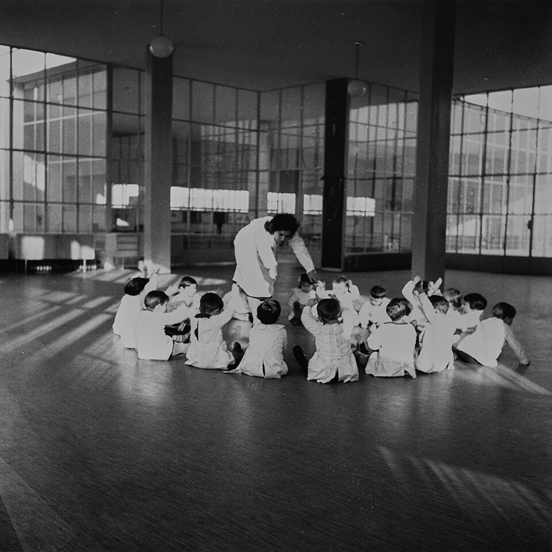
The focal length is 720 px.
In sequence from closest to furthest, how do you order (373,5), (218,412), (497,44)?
(218,412) < (373,5) < (497,44)

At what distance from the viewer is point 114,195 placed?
21906 mm

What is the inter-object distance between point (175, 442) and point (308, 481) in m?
1.07

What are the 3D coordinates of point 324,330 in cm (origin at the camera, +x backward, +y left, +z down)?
(-656, -44, 50)

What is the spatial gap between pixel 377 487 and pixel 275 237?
378cm

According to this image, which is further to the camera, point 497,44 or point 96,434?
point 497,44

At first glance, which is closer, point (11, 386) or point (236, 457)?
point (236, 457)

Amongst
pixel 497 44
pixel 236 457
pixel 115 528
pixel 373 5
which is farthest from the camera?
pixel 497 44

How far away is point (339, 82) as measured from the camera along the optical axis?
21484 mm

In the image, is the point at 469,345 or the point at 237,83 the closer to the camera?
the point at 469,345

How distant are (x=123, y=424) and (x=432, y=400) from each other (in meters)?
2.59

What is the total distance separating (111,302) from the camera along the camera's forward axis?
12.5m

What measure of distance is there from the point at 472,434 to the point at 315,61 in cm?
1547

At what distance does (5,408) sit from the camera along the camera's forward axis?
5527 mm

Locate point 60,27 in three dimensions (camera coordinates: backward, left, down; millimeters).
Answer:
(-16172, 4866, -5591)

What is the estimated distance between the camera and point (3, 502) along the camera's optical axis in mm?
3680

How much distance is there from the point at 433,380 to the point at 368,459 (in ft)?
8.48

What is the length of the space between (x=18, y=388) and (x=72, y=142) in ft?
51.2

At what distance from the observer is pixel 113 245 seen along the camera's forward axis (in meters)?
19.8

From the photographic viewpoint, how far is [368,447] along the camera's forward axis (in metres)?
4.71

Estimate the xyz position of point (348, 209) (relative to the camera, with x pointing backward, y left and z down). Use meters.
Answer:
(-22.41, -2.25, -2.09)

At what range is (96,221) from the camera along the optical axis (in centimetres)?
2150

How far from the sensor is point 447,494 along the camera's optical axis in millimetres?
3920
